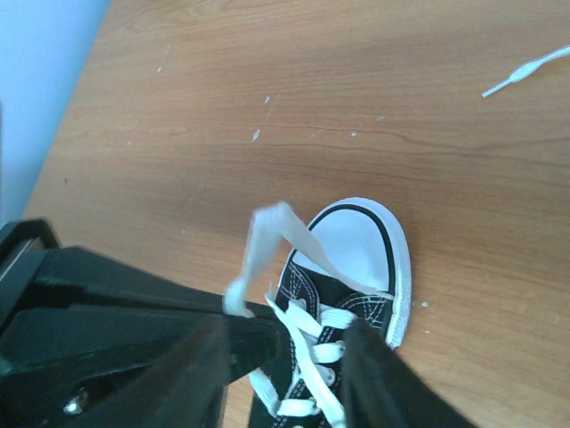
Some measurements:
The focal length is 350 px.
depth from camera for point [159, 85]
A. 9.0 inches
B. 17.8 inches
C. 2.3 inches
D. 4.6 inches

B

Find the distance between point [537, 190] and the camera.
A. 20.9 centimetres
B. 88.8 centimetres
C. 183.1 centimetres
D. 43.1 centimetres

A

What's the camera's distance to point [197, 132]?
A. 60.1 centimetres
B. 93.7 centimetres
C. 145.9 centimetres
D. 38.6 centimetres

D

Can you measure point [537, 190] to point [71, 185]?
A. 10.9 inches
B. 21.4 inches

B

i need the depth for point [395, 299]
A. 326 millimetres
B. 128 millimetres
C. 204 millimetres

C

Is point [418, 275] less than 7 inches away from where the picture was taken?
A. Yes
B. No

B

